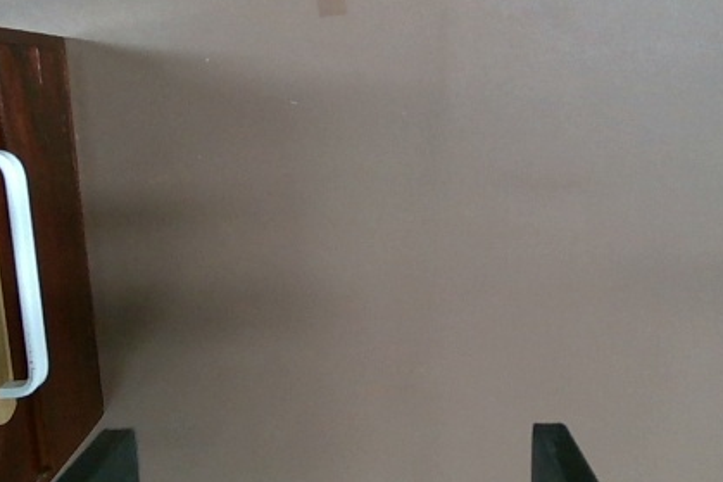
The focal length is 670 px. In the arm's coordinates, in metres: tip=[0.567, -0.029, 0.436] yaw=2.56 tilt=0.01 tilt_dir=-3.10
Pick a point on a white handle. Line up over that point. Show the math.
White handle: pixel (4, 159)
Spot straight below the gripper: (360, 171)
Error right in the picture ≈ -0.228 m
Error up in the picture ≈ 0.032 m
Picture right, in the arm's axes = (cos(yaw), sin(yaw)) = (cos(2.56), sin(2.56)) = (-0.836, 0.549)
Picture up, in the arm's axes = (-sin(yaw), cos(yaw)) = (-0.549, -0.836)
Move = error right · picture right + error up · picture up = -0.228 · (-0.836, 0.549) + 0.032 · (-0.549, -0.836) = (0.173, -0.152) m
Target = tip + move = (0.567, -0.029) + (0.173, -0.152) = (0.740, -0.181) m
Distance to move = √(0.173² + (-0.152)²) = 0.230 m
Lined up before the move (within 0.02 m)? 0.230 ≥ 0.02, so no
